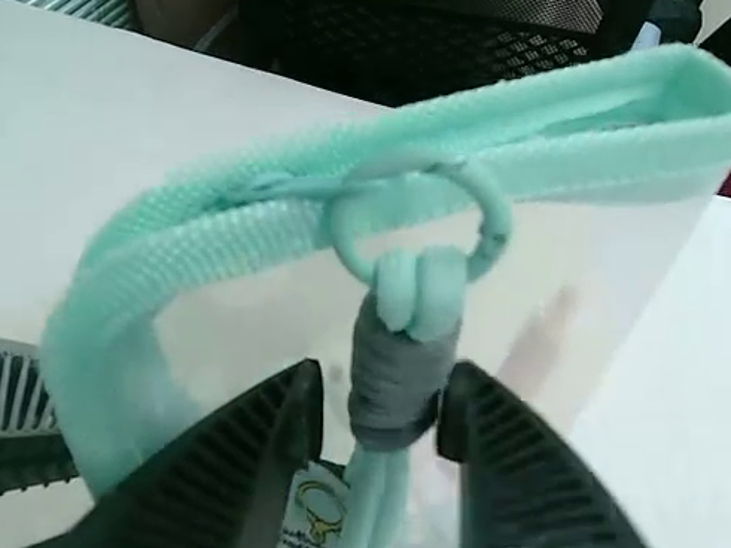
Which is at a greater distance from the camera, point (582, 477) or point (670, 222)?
point (670, 222)

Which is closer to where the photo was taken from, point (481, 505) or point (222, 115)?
point (481, 505)

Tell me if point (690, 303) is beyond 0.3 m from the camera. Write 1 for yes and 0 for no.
1

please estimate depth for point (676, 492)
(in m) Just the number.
0.304

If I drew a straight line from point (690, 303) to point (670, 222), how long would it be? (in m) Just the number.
0.067

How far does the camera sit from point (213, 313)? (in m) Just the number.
0.337

